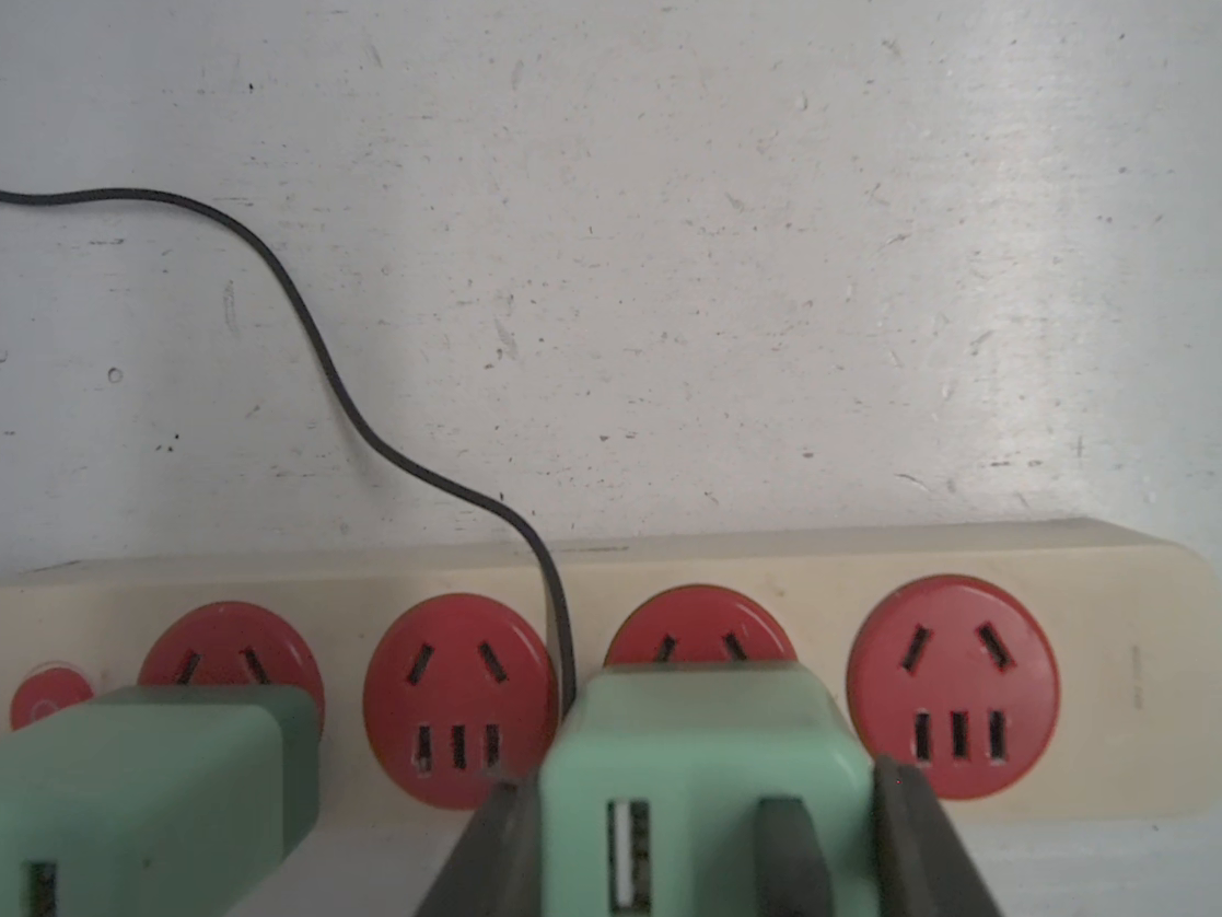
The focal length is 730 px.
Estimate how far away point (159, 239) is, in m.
0.17
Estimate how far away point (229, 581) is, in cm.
13.7
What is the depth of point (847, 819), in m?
0.08
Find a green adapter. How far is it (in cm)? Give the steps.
Position in the image: (677, 746)
Opposite edges: (542, 825), (870, 812)
Size in the image = sqrt((870 - 542)^2 + (825 - 812)^2) = 328 px
Physical size: about 3.7 cm
Depth = focal length * physical size / size in the image = 730 * 3.7 / 328 = 8.2 cm
